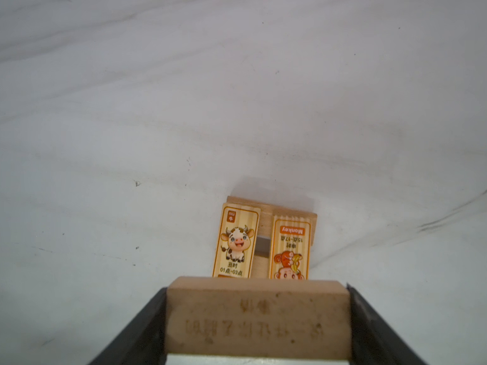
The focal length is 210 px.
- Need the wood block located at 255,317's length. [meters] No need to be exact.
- Around 0.07m long.
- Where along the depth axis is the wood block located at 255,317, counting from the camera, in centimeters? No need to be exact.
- Roughly 8cm from the viewpoint.
